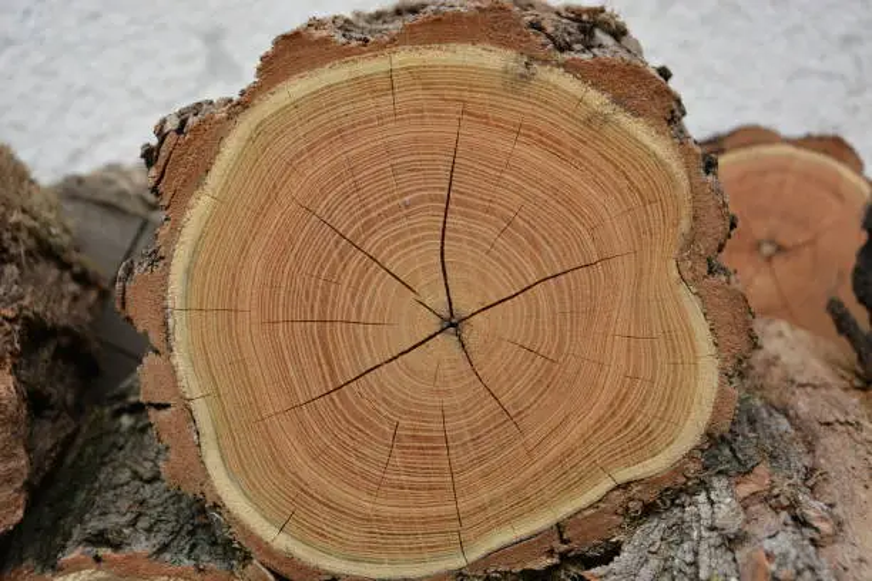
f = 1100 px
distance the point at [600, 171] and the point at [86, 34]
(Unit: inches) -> Around 18 inches
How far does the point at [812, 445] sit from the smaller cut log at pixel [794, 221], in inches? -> Around 7 inches
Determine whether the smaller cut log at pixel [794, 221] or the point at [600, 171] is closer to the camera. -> The point at [600, 171]
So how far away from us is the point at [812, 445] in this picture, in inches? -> Around 22 inches
